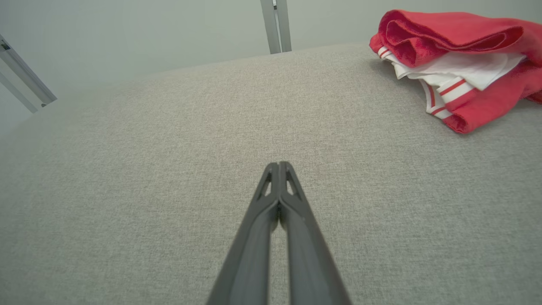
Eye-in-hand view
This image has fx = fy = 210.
The distance from the camera to the spot at x=139, y=161 is 24 centimetres.
The straight-line distance between the spot at x=380, y=62 and the spot at x=213, y=193 is 30 centimetres.
The camera is separated from the spot at x=213, y=193 by 20 centimetres.
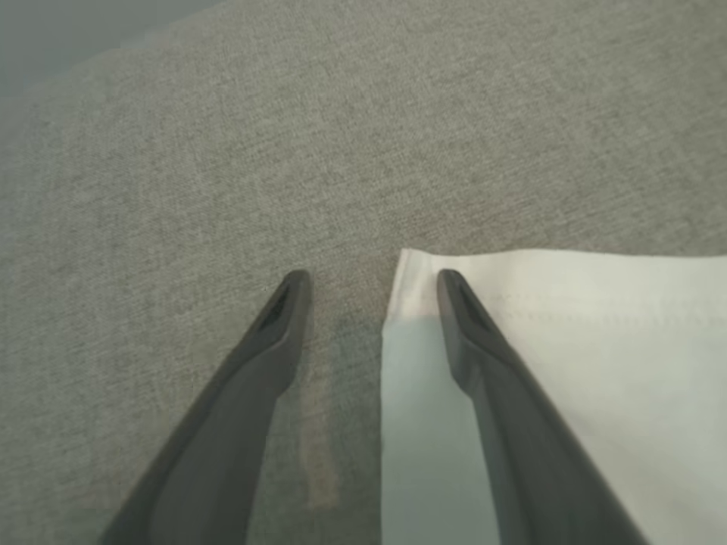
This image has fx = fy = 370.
The distance from the camera to the spot at x=128, y=328 is 10 centimetres.
The straight-line distance between the spot at x=675, y=273 and the spot at x=650, y=339 is 2 centimetres.
The camera is separated from the spot at x=294, y=94 by 12 centimetres.
